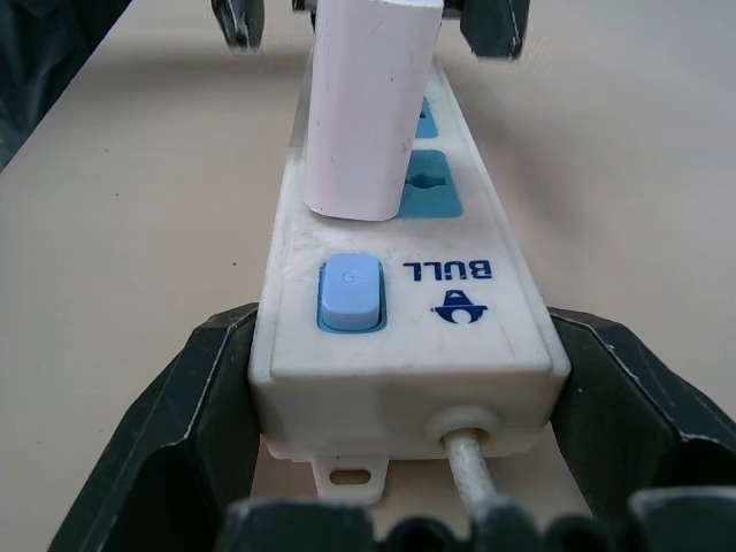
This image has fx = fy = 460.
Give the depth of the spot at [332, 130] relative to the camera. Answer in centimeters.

8.9 cm

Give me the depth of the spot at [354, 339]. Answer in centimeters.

7.9 cm

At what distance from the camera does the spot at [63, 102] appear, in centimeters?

22.5 cm

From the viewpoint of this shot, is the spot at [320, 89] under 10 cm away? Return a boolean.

True

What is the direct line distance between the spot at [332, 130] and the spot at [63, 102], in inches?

8.1 in

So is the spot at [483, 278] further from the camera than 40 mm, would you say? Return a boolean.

True

